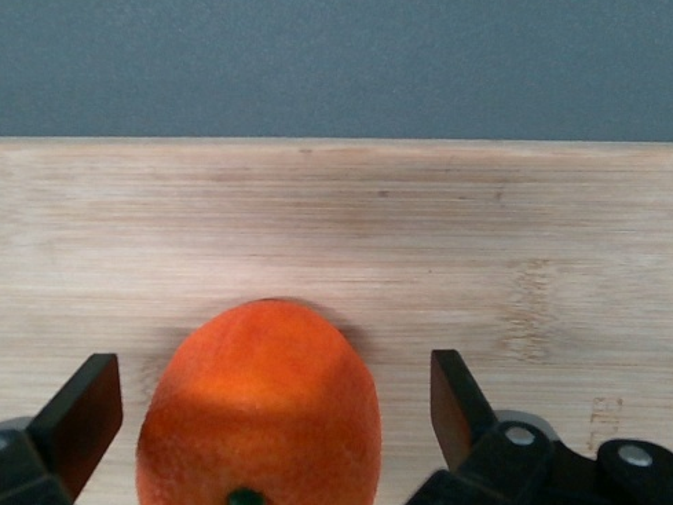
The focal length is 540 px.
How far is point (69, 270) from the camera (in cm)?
17.3
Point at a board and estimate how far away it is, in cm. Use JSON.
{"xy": [549, 260], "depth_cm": 16.6}
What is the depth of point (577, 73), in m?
0.168
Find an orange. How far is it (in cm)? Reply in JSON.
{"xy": [262, 418], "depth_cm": 12.8}
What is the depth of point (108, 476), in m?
0.191
